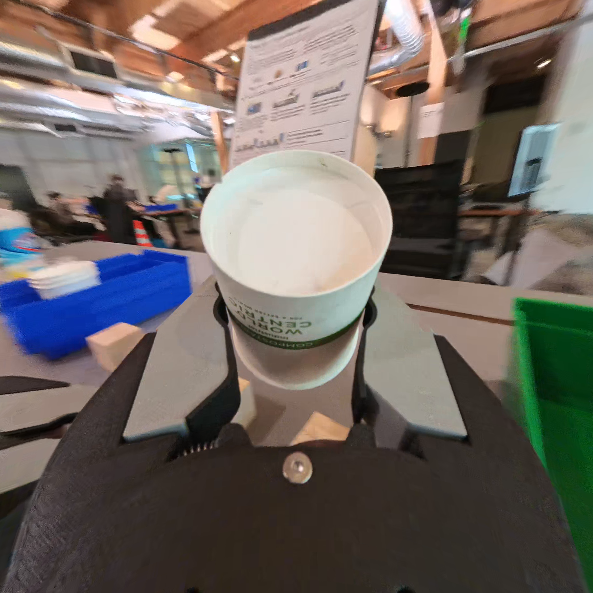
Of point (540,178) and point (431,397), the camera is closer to point (431,397).
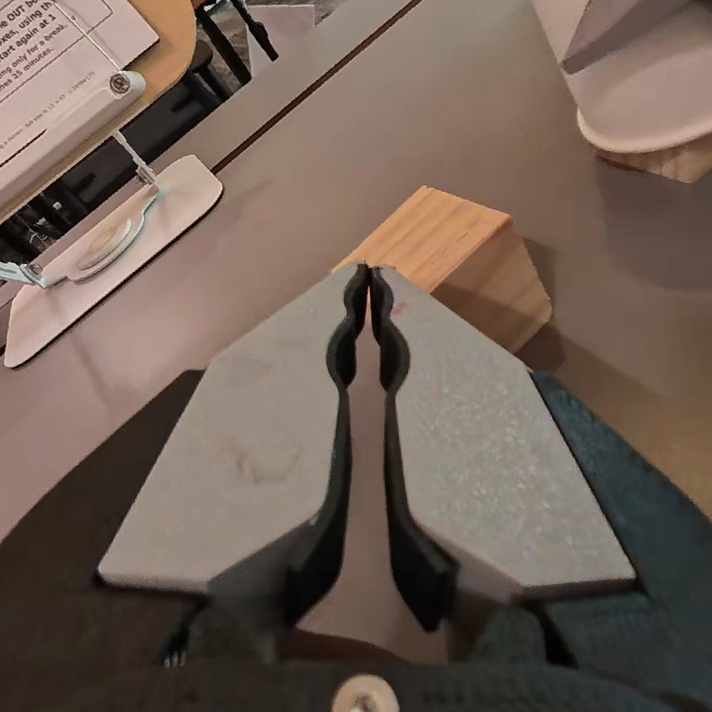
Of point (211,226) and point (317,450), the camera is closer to point (317,450).
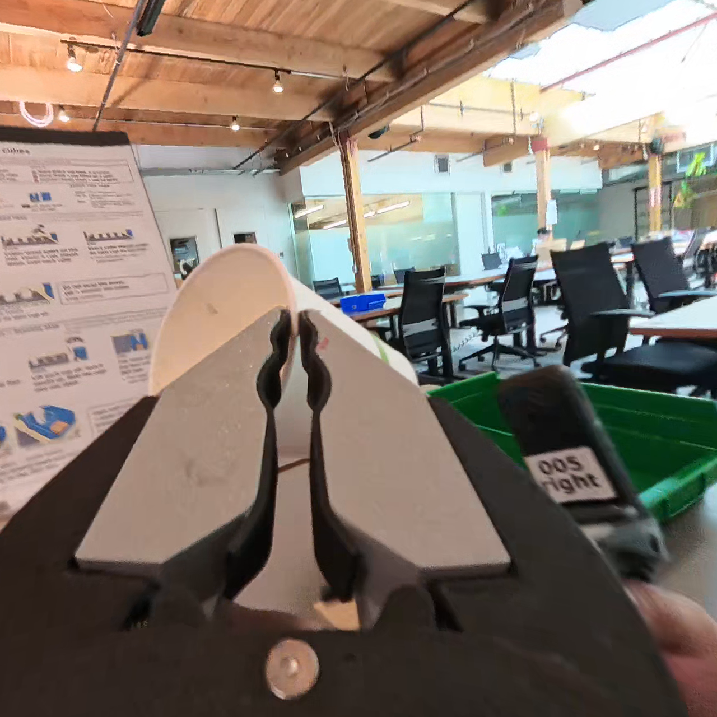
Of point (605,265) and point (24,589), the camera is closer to point (24,589).
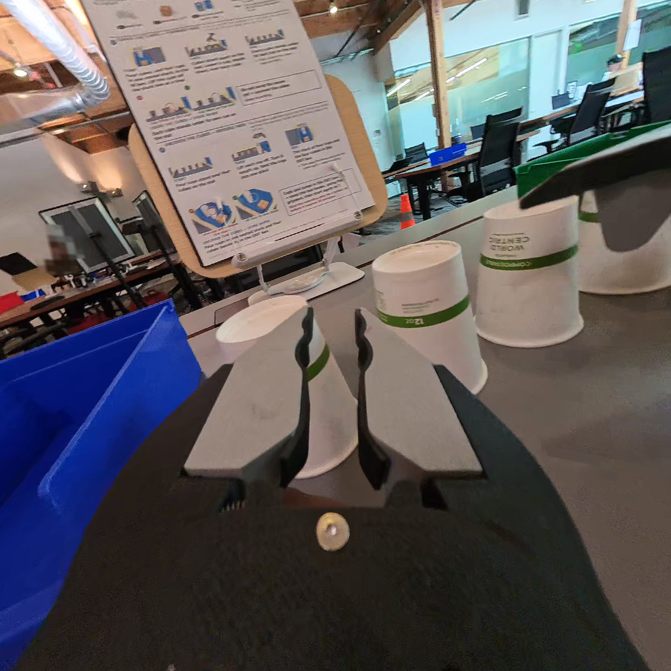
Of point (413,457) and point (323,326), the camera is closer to point (413,457).
